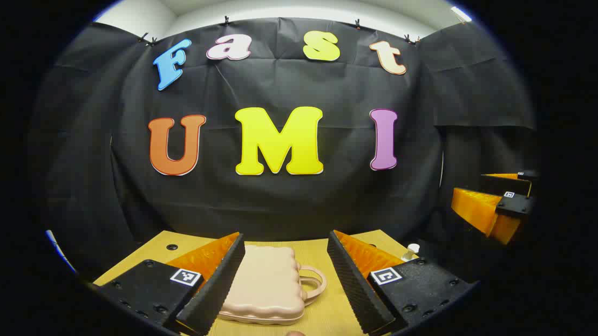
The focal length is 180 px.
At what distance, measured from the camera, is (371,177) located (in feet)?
2.215

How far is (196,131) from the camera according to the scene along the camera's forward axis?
589 millimetres

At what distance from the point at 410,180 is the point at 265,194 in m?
0.670

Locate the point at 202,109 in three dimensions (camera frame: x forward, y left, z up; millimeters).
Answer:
(584, 395, 269)

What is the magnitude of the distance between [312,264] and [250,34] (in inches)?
45.81

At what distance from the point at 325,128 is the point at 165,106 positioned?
717mm

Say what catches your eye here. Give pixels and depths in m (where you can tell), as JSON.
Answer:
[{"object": "bright light strip", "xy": [461, 14]}, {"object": "wooden table", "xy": [323, 321]}, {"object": "black cloth wall", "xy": [280, 202], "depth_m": 0.642}]

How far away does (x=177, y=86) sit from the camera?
1.805 ft

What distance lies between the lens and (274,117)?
0.613m

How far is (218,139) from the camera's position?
602 millimetres

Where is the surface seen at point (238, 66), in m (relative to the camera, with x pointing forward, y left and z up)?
(0.577, 0.252, 0.490)

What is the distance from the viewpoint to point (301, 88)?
2.024ft

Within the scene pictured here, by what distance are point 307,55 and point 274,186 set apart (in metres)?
0.656

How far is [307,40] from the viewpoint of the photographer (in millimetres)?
582

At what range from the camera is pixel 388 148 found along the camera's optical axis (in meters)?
0.662
